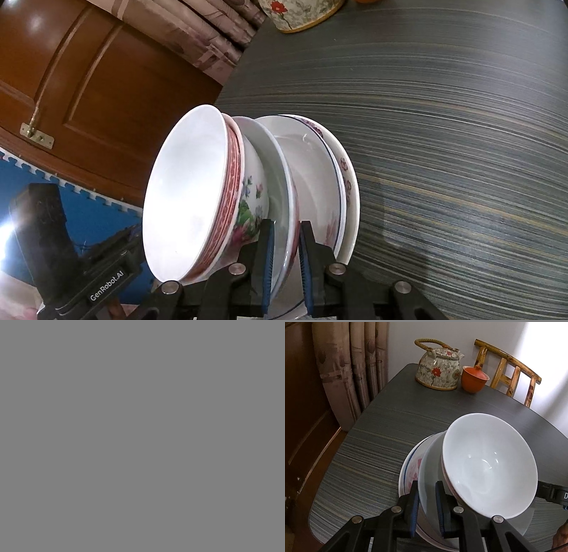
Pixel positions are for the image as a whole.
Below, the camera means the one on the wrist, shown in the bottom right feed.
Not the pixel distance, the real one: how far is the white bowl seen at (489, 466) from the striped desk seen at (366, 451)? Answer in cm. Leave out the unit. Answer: 18.8
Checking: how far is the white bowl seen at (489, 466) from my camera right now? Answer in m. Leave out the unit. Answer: 0.142
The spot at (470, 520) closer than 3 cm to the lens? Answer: nope
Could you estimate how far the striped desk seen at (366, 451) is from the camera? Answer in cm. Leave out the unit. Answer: 20.3
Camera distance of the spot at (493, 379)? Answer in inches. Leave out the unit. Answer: 21.4
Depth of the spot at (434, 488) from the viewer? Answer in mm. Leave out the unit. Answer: 107
